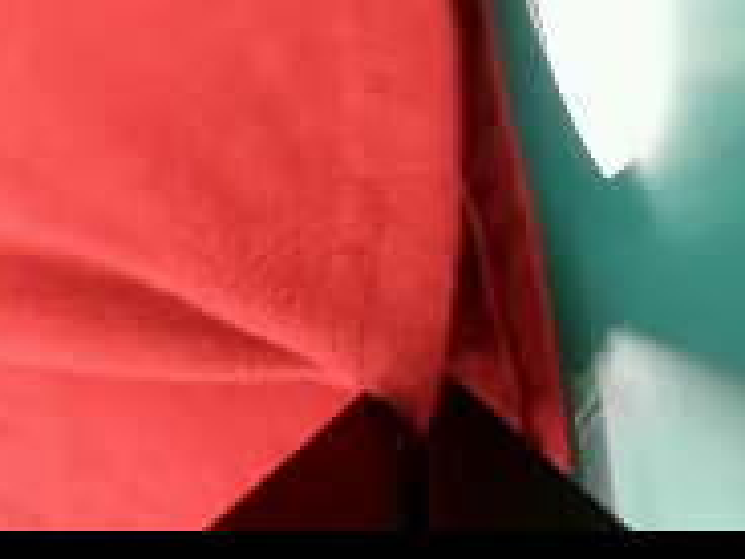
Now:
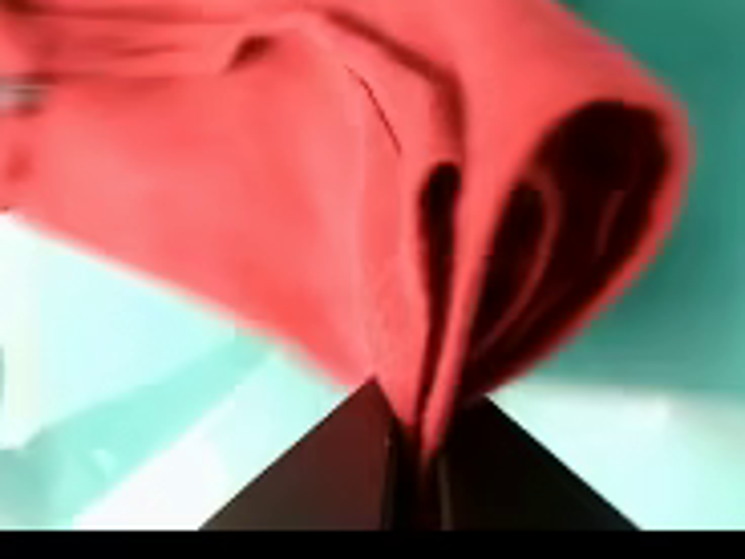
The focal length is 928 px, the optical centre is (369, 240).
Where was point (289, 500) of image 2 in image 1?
on the gripper
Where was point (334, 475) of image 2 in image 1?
on the gripper
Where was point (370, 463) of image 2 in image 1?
on the gripper
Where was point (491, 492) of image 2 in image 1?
on the gripper
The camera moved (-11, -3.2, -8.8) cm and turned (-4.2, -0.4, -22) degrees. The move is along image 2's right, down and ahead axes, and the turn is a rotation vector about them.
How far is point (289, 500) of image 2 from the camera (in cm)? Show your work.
Same point in image 1: it moves with the camera, so can't triangulate
Estimated depth ≈ 11.3 cm
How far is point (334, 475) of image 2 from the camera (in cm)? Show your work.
Same point in image 1: it moves with the camera, so can't triangulate
Estimated depth ≈ 11.9 cm
